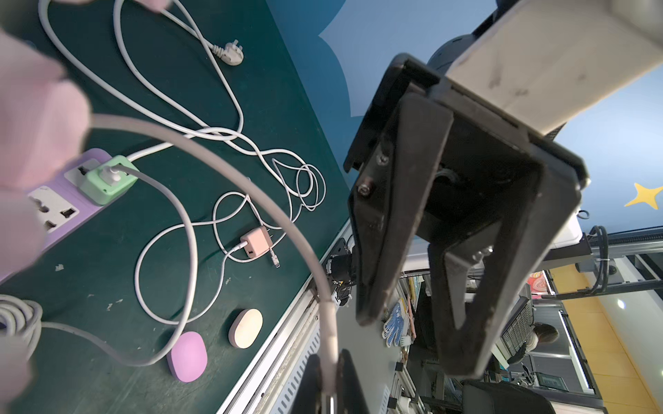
Operator: Order the spot at pixel 330,383 and the spot at pixel 143,85 by distance to the camera: which is closest?
Robot: The spot at pixel 330,383
Operator: How far away does the spot at pixel 301,171 sit from the point where this was shot?
Robot: 22.4 in
Operator: How long would a straight line from the spot at pixel 301,171 to the spot at pixel 330,383 be?
Robot: 20.6 in
Operator: Give me the range from the camera to the spot at pixel 84,262.
Robot: 10.0 in
